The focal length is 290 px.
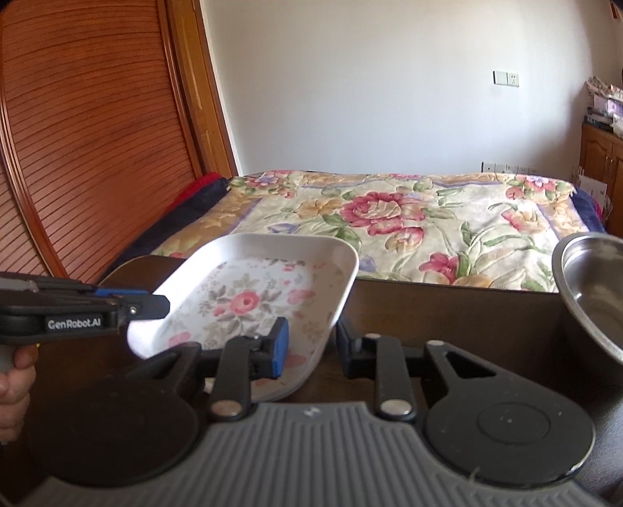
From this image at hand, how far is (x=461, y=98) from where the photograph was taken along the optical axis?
50.64 inches

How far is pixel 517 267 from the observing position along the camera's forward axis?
0.527 meters

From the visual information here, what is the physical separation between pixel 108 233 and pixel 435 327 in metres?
0.861

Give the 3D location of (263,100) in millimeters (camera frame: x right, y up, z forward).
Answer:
(-340, 1036, 1665)

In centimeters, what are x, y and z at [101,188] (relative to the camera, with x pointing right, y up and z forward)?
(-61.4, 20.1, 64.1)

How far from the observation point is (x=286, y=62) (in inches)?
57.94

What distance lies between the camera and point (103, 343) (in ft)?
0.601

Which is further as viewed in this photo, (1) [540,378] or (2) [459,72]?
(2) [459,72]

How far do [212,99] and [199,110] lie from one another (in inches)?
4.93

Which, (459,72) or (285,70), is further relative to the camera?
(285,70)

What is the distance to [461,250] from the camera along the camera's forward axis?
2.050ft

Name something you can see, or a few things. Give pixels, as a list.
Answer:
- steel bowl [592,281]

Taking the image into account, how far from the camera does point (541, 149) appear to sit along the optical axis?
123.1cm

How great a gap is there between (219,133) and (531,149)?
2.017 m

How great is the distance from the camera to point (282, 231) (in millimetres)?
794

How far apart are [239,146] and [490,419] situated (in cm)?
213.6

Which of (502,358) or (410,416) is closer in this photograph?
(410,416)

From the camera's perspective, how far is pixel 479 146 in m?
1.402
